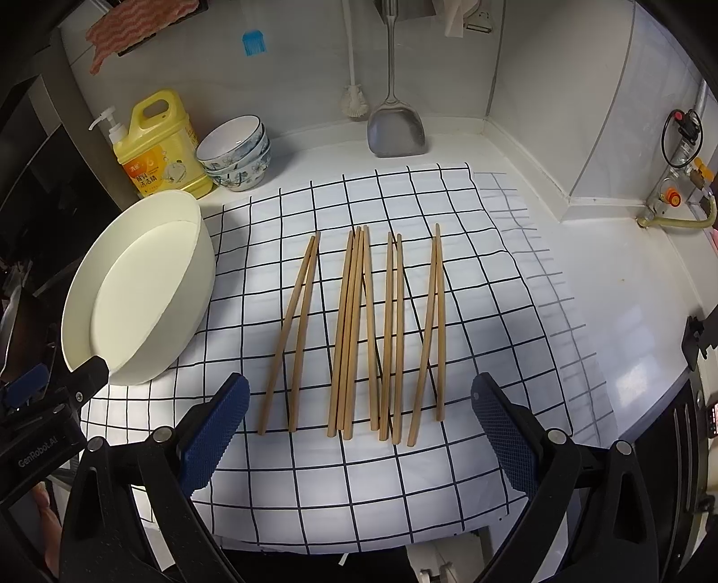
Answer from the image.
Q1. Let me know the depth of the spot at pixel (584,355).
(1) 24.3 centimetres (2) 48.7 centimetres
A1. (1)

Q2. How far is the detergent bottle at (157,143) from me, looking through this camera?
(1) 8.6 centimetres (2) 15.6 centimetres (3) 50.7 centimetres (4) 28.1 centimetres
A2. (4)

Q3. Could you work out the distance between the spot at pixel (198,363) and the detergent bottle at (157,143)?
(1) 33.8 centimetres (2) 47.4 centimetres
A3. (1)

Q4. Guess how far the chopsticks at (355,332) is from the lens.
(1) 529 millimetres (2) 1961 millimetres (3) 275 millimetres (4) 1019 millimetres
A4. (3)

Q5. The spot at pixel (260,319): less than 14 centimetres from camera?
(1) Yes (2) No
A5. (2)

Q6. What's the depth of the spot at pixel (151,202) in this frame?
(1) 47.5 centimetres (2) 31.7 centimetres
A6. (2)

